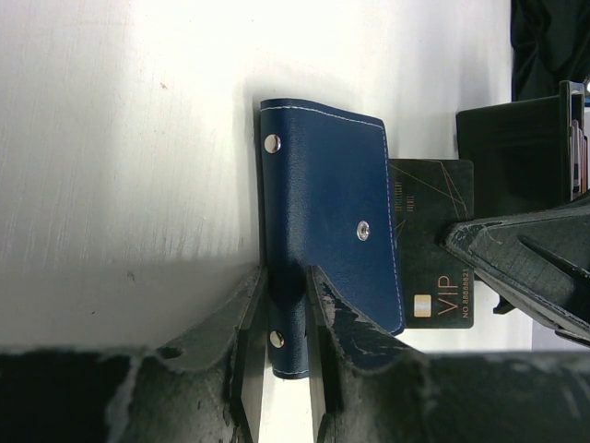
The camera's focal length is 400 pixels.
### Is the tool tip left of the wallet seen at column 323, row 143?
Yes.

### How far forward is the wallet seen at column 323, row 143, measured from the fingertips along where the gripper points? Tell me briefly.
4 centimeters forward.

### How far apart are the jaw tips and the dark credit card seen at column 431, row 182? Tell me briefly.
10 centimeters.

